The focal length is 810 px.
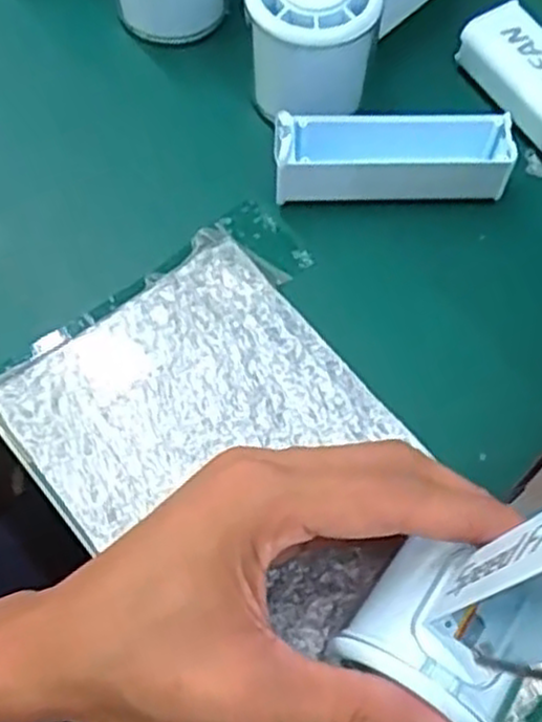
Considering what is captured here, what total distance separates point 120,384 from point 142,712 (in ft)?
0.46

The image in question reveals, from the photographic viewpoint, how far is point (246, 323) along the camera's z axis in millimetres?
343

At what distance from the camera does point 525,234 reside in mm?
371

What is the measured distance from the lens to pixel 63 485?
0.31 meters

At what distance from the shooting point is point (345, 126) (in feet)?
1.18

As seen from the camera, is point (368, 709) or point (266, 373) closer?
point (368, 709)

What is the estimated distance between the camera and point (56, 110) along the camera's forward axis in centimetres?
61.0

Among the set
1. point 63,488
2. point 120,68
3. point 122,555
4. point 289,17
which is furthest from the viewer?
point 120,68

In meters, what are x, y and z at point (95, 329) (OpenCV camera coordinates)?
(-0.073, -0.012, 0.341)

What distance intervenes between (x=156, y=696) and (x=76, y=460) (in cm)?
11.7

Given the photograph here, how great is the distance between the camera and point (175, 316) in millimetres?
343

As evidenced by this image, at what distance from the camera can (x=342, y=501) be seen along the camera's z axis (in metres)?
0.23

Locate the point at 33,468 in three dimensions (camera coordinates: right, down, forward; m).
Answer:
(-0.093, 0.043, 0.315)

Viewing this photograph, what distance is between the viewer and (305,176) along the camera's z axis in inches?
14.01

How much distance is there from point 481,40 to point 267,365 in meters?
0.19

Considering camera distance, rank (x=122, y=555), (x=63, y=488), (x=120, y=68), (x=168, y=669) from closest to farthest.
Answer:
1. (x=168, y=669)
2. (x=122, y=555)
3. (x=63, y=488)
4. (x=120, y=68)

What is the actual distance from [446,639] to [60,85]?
488 millimetres

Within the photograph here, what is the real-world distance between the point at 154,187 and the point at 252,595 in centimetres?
50.1

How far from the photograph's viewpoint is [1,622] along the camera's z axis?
0.26 m

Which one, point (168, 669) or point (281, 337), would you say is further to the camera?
point (281, 337)

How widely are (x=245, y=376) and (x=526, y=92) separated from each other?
0.19m

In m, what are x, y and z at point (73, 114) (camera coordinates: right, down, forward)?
(-0.143, -0.178, 0.614)

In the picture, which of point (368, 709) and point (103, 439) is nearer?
point (368, 709)
